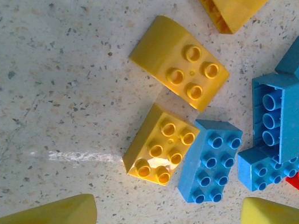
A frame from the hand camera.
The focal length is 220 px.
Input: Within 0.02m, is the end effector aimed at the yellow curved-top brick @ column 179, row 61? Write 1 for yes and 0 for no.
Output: 0
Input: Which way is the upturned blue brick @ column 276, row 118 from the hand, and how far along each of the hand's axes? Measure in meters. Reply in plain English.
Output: 0.081m right, 0.003m up and 0.084m forward from the fingertips.
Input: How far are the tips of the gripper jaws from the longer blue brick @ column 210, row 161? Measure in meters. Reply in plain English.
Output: Close to 0.077m.
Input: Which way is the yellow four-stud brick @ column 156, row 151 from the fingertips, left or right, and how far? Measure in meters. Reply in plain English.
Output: Around 0.008m left.
